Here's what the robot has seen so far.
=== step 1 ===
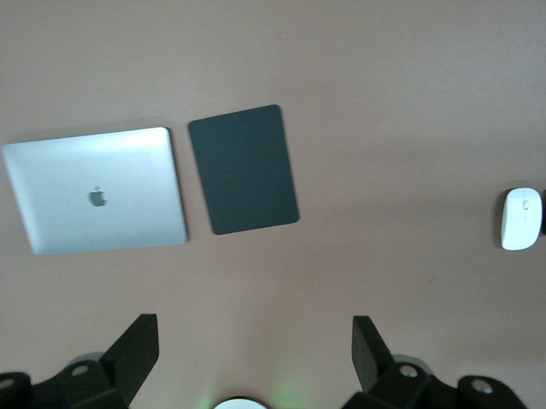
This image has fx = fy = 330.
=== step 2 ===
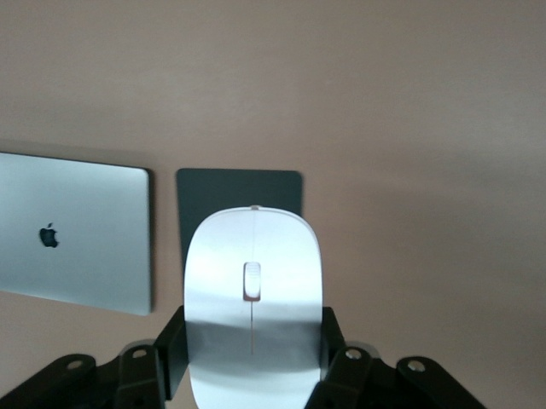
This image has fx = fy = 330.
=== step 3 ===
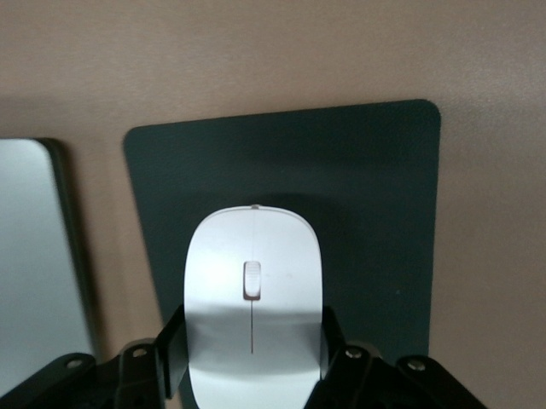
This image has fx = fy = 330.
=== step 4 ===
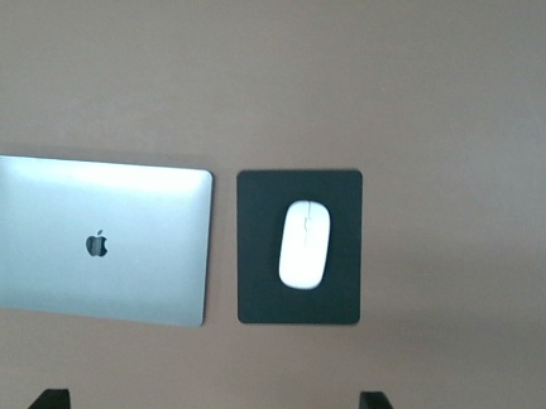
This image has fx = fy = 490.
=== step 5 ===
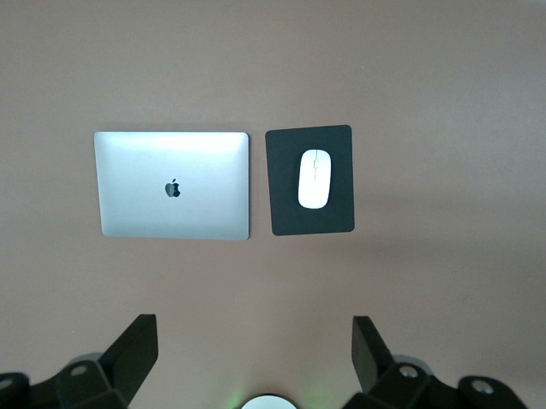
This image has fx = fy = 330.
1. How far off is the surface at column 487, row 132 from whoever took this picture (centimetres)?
61.8 centimeters
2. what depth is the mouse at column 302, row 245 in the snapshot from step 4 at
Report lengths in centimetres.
63.1 centimeters
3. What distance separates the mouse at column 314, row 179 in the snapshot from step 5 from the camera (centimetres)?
62.6 centimeters
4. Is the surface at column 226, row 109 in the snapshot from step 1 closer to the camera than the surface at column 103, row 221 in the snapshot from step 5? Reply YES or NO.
YES
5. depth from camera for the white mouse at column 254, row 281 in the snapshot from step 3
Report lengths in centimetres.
12.9 centimeters
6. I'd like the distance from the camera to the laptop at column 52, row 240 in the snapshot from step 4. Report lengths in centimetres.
64.8 centimeters
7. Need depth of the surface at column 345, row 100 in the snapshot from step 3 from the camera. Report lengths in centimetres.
16.4 centimeters
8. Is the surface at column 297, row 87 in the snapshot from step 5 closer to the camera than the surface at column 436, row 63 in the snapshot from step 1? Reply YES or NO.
NO
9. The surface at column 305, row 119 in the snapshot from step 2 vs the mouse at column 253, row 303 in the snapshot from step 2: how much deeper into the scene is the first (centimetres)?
25.5 centimeters
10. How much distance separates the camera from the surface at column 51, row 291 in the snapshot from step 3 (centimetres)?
18.5 centimeters
